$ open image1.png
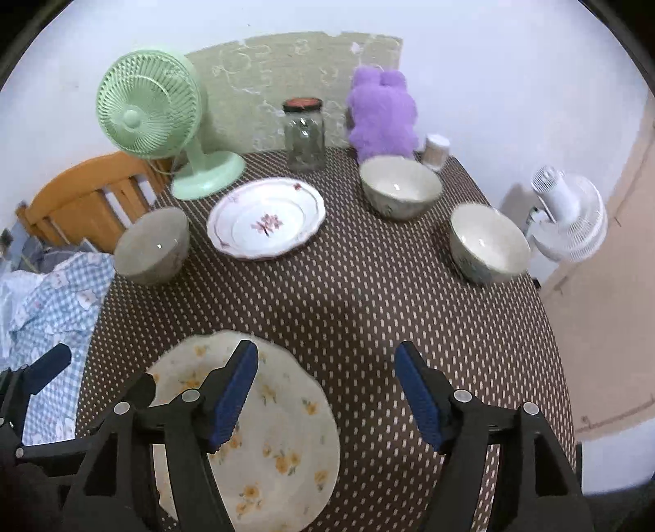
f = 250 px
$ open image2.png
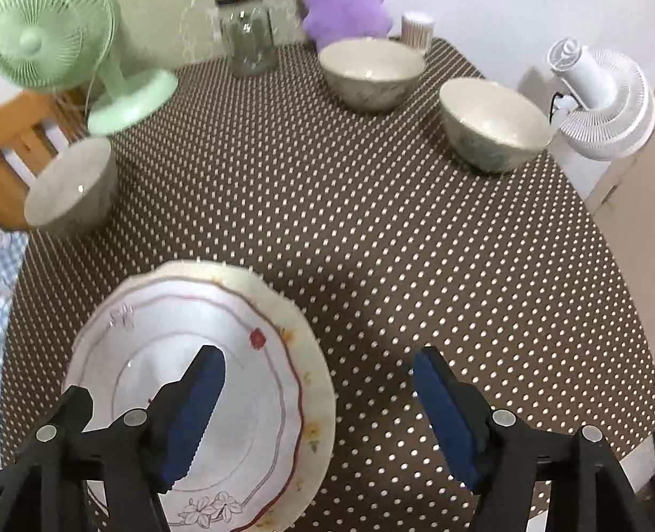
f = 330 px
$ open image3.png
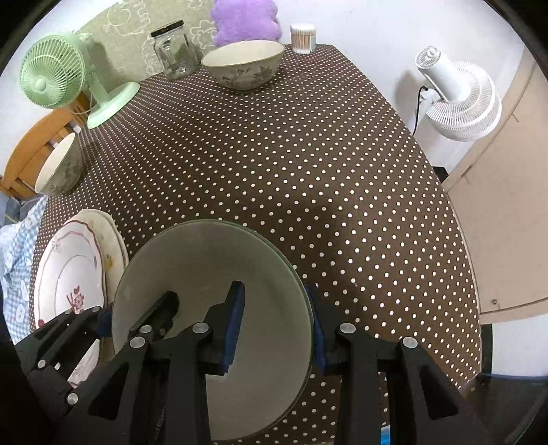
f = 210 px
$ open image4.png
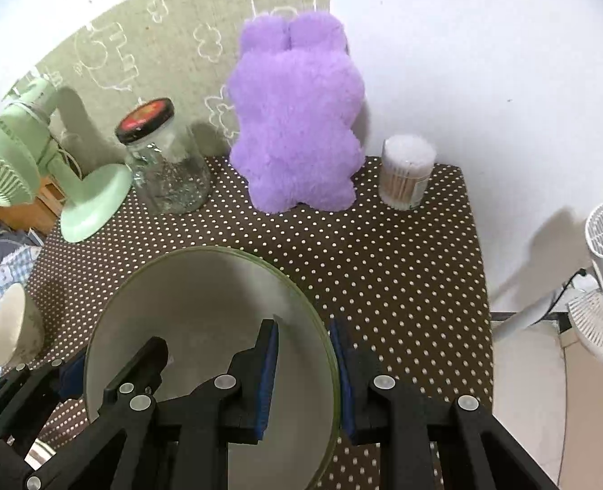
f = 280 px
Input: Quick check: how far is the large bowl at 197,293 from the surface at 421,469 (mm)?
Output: About 127 mm.
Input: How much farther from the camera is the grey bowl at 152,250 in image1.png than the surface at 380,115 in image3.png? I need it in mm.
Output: 70 mm.
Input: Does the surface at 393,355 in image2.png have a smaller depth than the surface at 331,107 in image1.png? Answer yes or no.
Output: Yes.
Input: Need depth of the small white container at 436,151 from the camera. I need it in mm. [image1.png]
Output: About 432 mm.
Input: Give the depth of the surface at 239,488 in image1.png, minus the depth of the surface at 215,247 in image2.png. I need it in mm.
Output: -126 mm.
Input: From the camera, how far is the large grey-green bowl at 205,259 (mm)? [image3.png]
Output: About 129 mm.
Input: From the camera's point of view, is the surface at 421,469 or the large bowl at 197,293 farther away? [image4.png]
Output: The large bowl at 197,293.
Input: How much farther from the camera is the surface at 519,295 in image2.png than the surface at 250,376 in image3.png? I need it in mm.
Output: 141 mm.
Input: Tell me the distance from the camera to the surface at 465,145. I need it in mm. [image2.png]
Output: About 275 mm.
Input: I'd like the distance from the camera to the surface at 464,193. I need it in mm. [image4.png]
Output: About 308 mm.
